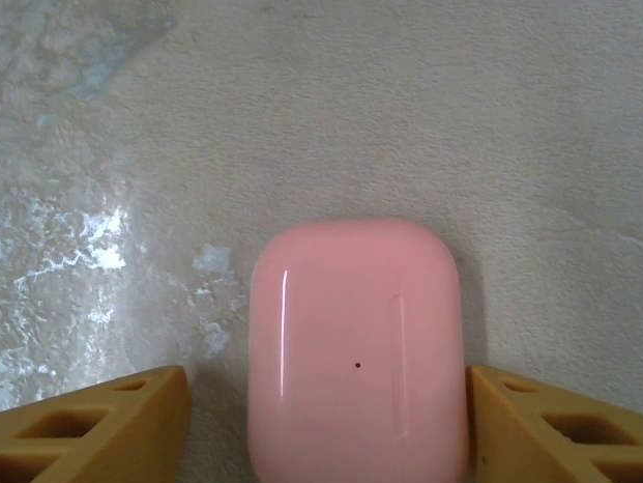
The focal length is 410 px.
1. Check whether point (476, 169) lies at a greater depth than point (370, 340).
Yes
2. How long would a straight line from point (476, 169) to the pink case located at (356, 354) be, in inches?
Roughly 2.4 inches.
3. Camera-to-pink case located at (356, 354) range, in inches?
About 3.1 inches.
